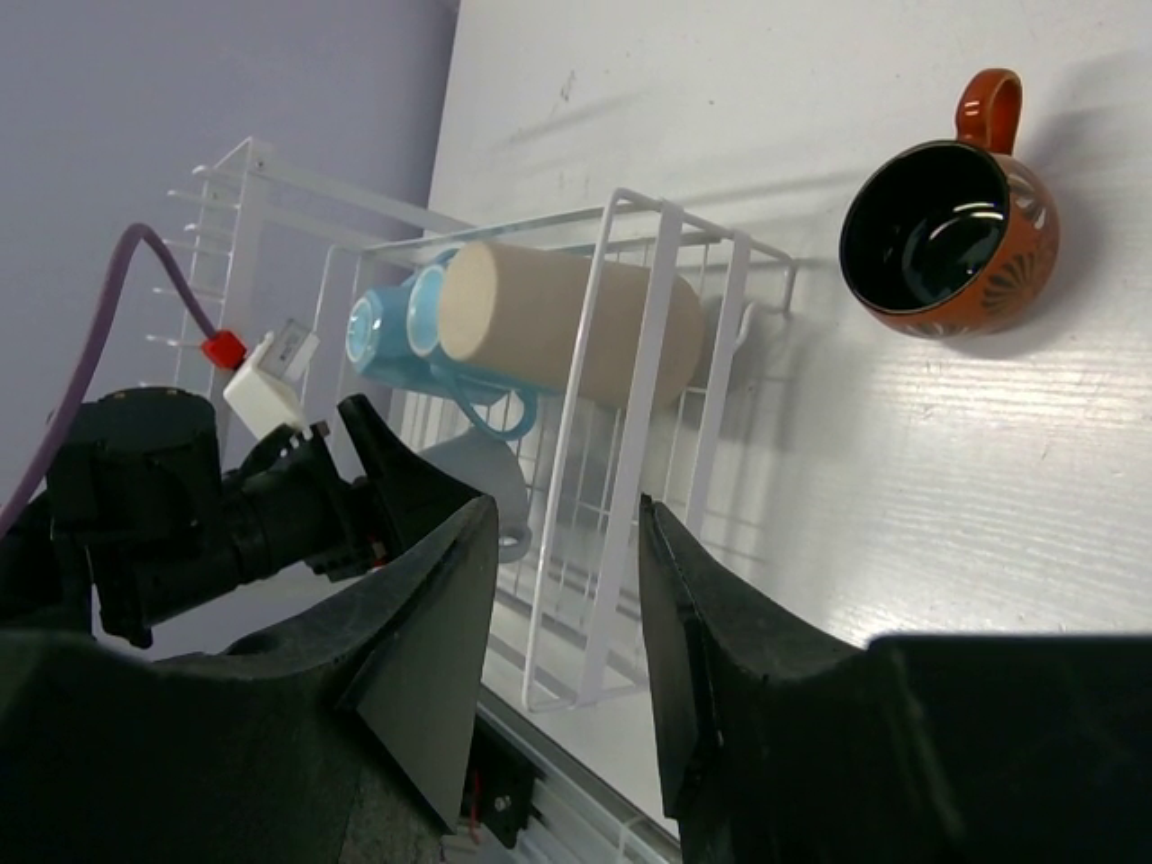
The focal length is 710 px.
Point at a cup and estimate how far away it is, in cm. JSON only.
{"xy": [949, 238], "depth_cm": 32.3}
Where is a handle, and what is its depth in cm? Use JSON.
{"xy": [994, 94], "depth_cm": 27.9}
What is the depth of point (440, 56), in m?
0.843
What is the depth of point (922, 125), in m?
0.358
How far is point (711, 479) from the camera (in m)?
0.442
